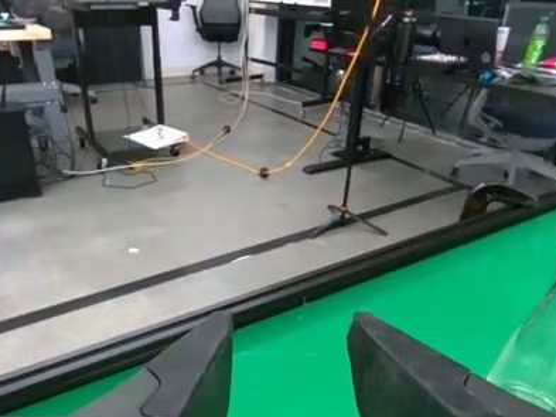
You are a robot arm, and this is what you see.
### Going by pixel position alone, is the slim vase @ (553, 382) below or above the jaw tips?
Below

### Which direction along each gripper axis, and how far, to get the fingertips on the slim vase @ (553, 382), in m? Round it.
right 0.19, down 0.12, forward 0.15

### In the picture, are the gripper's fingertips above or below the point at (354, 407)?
Above

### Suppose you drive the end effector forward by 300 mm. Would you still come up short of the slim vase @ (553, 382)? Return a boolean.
False

